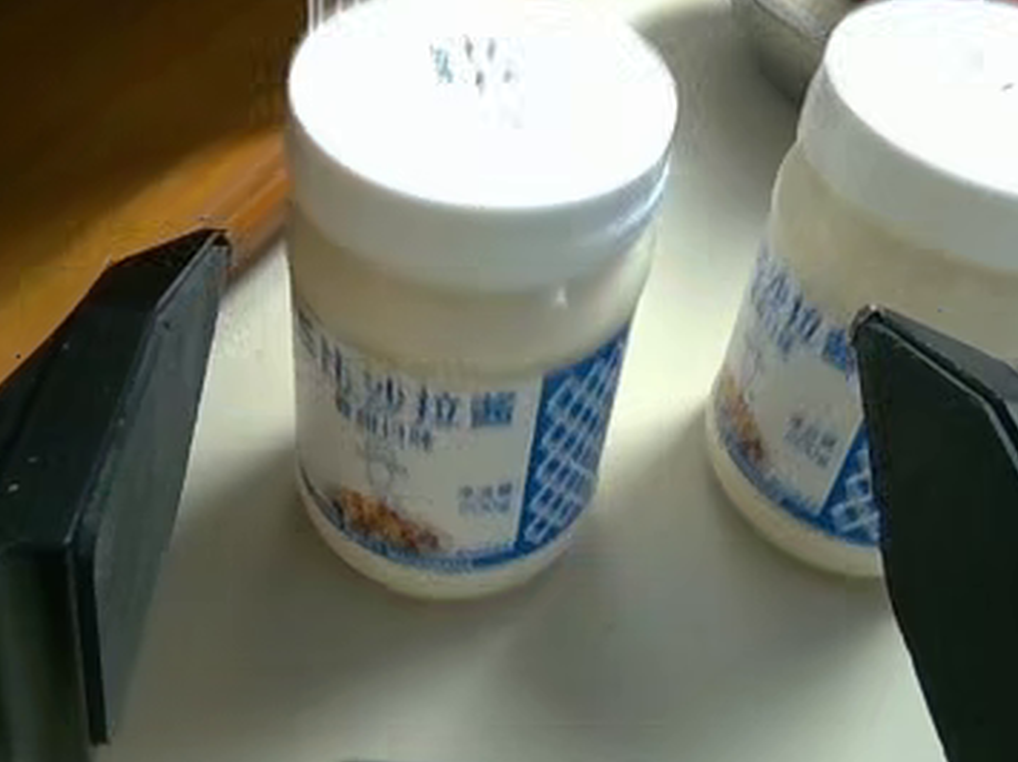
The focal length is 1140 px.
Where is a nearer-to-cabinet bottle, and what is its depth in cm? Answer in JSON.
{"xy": [474, 285], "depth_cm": 15.3}
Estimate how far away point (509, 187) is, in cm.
14.9
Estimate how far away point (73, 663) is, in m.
0.072
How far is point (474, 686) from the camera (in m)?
0.190
